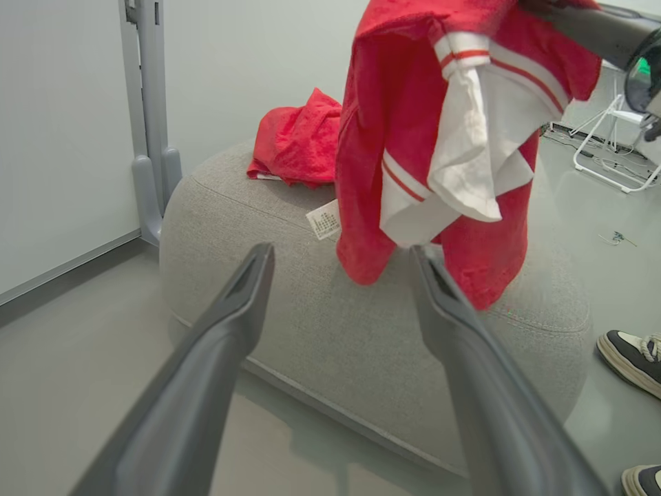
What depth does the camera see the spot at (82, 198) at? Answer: About 0.564 m.
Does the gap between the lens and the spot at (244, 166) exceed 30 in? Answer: No.
